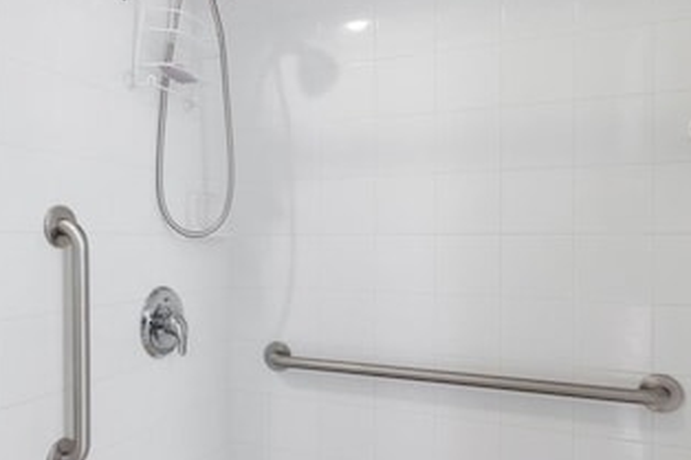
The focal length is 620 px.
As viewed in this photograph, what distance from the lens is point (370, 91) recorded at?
167 cm

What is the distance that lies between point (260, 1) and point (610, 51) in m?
0.90

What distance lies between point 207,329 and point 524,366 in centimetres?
81

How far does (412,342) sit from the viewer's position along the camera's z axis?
1.65 meters

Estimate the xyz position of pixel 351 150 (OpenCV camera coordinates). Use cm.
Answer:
(0, -21, 169)

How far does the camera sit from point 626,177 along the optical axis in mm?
1523

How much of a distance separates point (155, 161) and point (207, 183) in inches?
10.1

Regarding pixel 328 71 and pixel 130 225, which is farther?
pixel 328 71

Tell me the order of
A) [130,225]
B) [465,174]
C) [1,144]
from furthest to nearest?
[465,174]
[130,225]
[1,144]

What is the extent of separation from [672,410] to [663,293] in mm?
251

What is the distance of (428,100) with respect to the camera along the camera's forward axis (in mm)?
1637

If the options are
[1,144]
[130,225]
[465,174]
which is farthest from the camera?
[465,174]

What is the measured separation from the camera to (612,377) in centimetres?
153

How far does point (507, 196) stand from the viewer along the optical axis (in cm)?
159

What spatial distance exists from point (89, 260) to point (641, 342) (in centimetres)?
122

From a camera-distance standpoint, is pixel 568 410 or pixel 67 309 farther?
pixel 568 410

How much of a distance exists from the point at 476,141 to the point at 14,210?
3.57ft

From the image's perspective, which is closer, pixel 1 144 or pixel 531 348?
pixel 1 144

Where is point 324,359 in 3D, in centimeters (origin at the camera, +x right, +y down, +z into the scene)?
(-7, 35, 170)

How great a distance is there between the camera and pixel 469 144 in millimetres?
1608

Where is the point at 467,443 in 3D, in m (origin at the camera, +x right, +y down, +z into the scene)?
(0.29, 0.53, 1.62)

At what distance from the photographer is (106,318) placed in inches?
50.0

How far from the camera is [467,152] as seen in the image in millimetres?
1611
